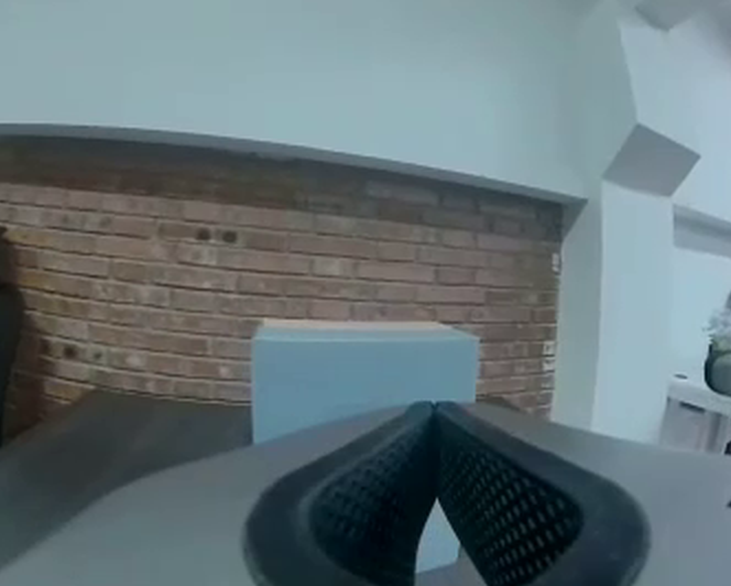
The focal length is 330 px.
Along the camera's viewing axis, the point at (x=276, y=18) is 27.3 in out.
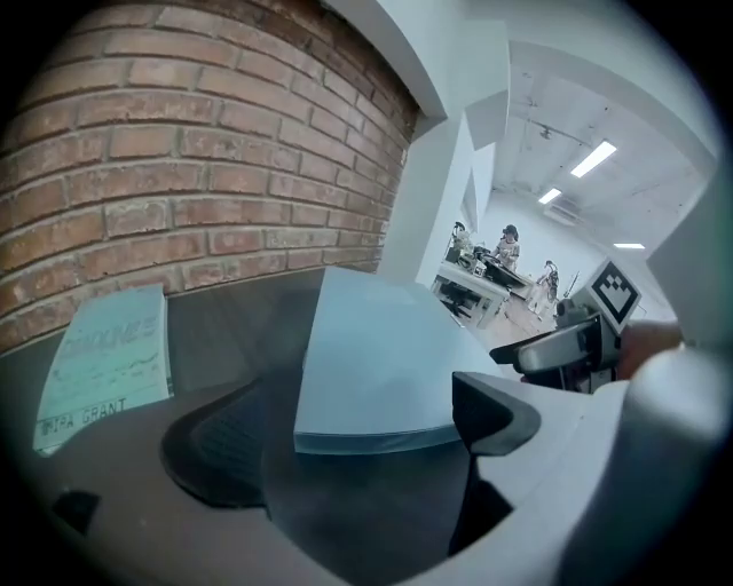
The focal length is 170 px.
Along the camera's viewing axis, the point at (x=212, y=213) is 9.2 in out.
